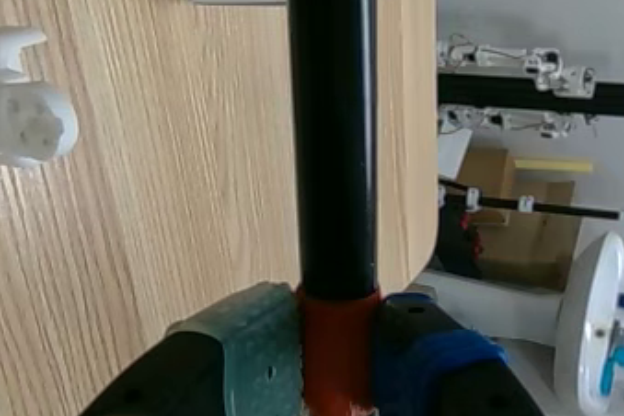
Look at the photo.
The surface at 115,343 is 0.0 centimetres above the table.
